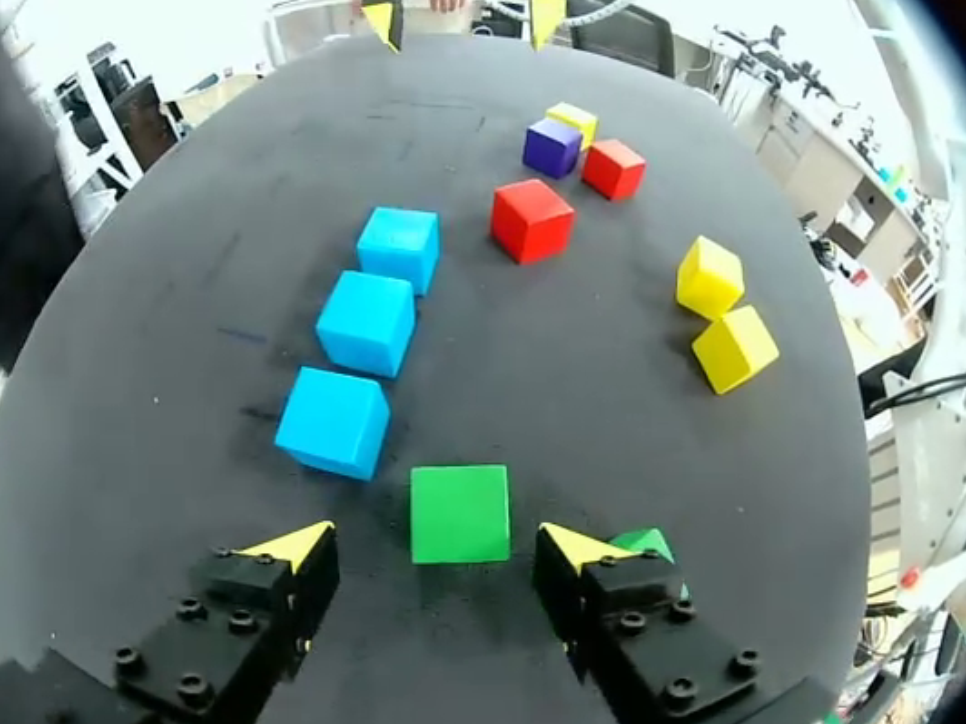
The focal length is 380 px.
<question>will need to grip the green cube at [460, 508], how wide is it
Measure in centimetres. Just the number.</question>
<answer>2.9</answer>
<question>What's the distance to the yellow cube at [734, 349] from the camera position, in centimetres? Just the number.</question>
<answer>13.7</answer>
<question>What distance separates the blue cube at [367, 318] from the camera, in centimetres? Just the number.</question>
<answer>14.2</answer>
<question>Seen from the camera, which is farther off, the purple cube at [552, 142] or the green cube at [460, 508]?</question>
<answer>purple cube</answer>
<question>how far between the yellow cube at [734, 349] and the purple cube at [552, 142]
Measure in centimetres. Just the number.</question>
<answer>16.8</answer>
